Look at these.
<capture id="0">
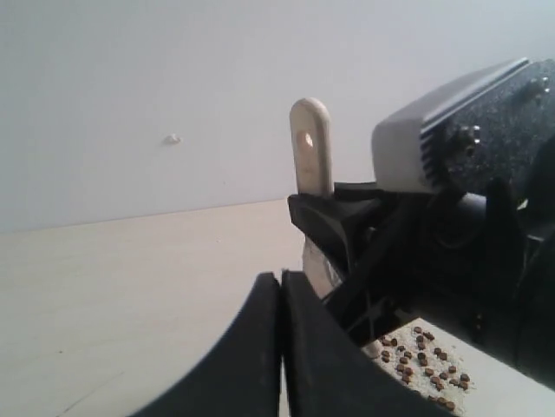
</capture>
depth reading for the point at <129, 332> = 439 millimeters
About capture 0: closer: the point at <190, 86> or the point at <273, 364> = the point at <273, 364>
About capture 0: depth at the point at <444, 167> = 132 millimeters
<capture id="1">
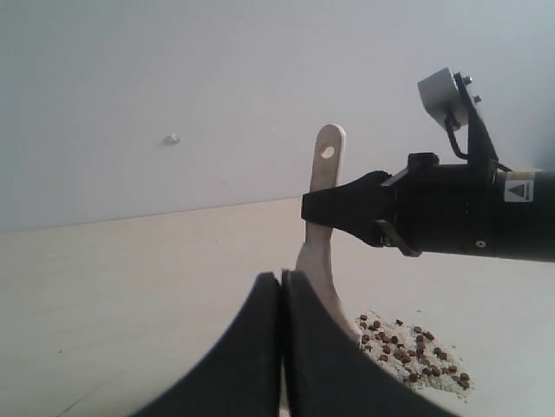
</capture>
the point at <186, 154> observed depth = 687 millimeters
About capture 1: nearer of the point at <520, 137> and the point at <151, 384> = the point at <151, 384>
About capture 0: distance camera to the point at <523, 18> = 821 millimeters
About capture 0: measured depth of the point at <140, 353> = 413 millimeters
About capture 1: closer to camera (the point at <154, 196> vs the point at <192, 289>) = the point at <192, 289>
